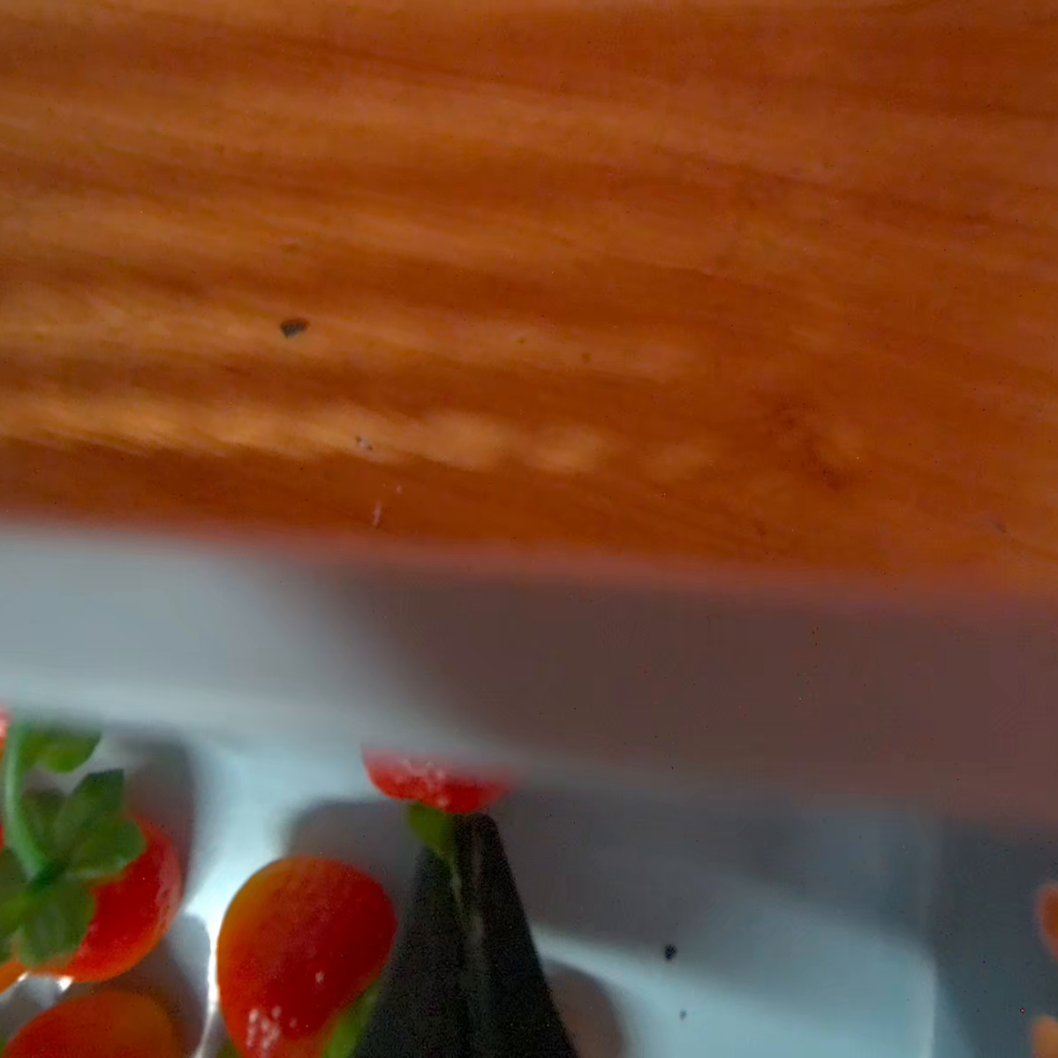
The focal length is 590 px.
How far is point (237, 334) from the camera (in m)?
0.105
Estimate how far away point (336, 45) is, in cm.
10.4
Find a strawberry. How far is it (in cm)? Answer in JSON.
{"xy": [307, 923], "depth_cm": 8.8}
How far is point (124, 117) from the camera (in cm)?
10.9
